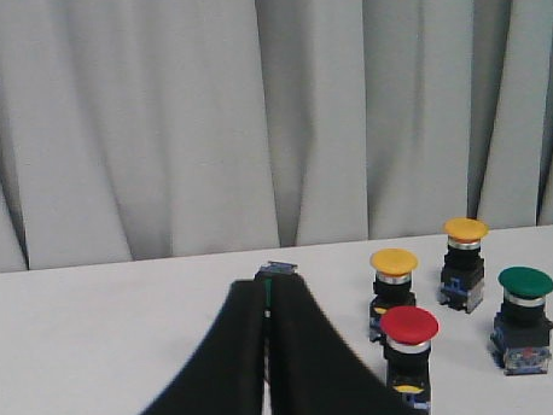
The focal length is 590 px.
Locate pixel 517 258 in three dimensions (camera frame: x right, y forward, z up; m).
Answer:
(0.249, 0.619, -0.053)

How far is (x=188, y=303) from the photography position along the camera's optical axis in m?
0.585

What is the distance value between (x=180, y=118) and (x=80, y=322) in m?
0.221

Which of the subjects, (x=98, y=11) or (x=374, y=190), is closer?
(x=98, y=11)

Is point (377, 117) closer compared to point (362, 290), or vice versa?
point (362, 290)

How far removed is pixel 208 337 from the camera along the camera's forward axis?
0.094m

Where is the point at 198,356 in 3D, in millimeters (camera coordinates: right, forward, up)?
(-11, 87, -21)

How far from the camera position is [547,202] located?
2.301 ft

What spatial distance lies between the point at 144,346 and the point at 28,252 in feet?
0.722

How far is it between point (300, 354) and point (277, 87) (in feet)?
1.836

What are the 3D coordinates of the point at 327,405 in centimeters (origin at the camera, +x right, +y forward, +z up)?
(0.6, 7.3, -2.4)

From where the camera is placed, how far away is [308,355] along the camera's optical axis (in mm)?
87

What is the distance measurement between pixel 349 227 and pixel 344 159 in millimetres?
89

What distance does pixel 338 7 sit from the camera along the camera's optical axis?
22.33 inches

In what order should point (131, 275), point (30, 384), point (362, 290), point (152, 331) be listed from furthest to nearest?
point (131, 275) → point (362, 290) → point (152, 331) → point (30, 384)

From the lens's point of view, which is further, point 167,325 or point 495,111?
point 495,111

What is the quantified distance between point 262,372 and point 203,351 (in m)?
0.020

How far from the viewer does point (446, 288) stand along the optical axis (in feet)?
1.796

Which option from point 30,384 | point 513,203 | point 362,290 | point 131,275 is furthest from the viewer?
point 513,203

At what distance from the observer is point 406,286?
18.89 inches

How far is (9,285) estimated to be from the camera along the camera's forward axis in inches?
25.29

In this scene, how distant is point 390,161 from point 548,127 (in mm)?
182

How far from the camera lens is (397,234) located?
69.9cm
